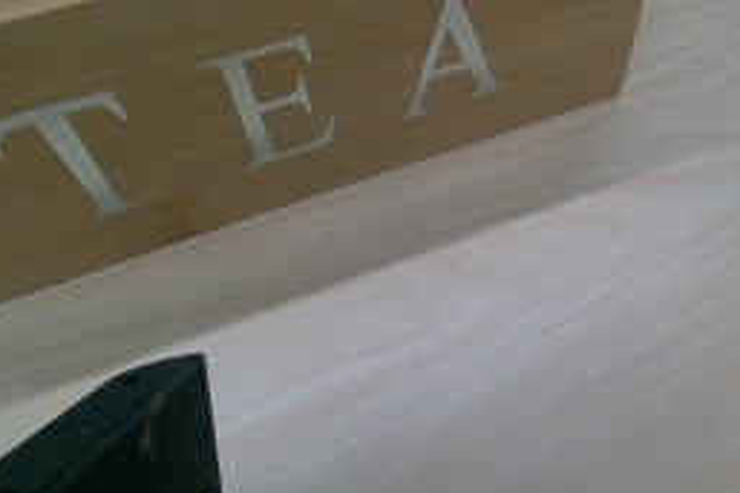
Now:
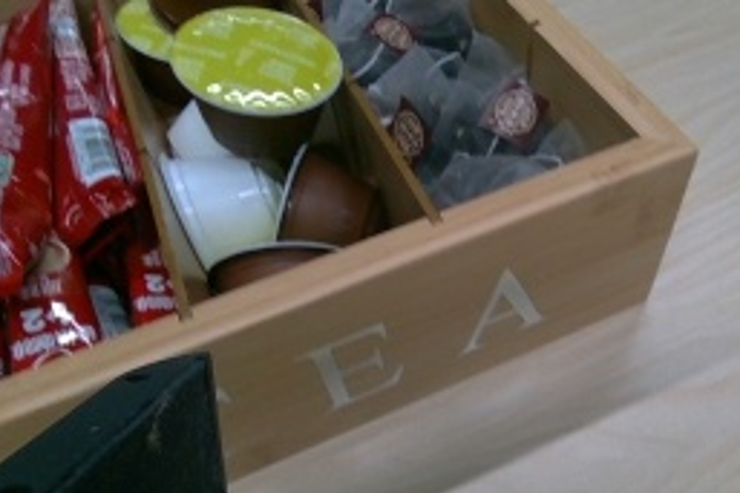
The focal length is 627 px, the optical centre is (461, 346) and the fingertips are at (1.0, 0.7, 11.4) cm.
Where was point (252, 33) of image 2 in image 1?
out of view
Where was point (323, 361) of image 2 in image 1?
[235, 80]
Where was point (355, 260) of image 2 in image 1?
out of view
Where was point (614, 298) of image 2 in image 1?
[582, 78]
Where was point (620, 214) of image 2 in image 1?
out of view
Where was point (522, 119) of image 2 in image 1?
out of view
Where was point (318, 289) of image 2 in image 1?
out of view
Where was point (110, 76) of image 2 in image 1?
out of view
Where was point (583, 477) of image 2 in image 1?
[534, 256]
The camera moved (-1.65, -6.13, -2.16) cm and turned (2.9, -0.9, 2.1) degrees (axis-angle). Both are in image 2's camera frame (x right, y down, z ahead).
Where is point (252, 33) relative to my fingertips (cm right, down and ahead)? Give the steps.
Same point in image 1: out of view, so can't triangulate
Depth ≈ 20.6 cm
Right of the camera = (x − centre x) × depth ÷ focal length = (252 − 461) × 20.6 ÷ 627 = -6.9 cm
Down from the camera = (y − centre y) × depth ÷ focal length = (33 − 346) × 20.6 ÷ 627 = -10.3 cm
From the fingertips = (right, down, depth) − fingertips = (-6.9, -10.3, 20.6) − (1.0, 0.7, 11.4) = (-7.9, -11.0, 9.2) cm
Between the fingers? no
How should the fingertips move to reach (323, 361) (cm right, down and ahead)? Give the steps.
Same point in image 1: (235, 80)
Lens distortion: small
Corrected for the turn = (235, 80) rotated by (-2.9, 0.9, -2.1) degrees = (242, 126)
Parallax in y = 126 − 361 = -235 px
Pixels from centre = 126 − 346 = -220 px
Depth = (focal length × move down − pixels from centre × move ahead) ÷ parallax = (627 × (-6.13) − (-220) × (-2.16)) ÷ (-235) = (-3843.51 − 475.2) ÷ (-235) = -4318.71 ÷ (-235) = 18.4 cm
Right of the camera = (x − centre x) × depth ÷ focal length = (323 − 461) × 18.4 ÷ 627 = -4.0 cm
Down from the camera = (y − centre y) × depth ÷ focal length = (361 − 346) × 18.4 ÷ 627 = 0.4 cm
From the fingertips = (right, down, depth) − fingertips = (-4.0, 0.4, 18.4) − (1.0, 0.7, 11.4) = (-5.0, -0.3, 7.0) cm
Between the fingers? no
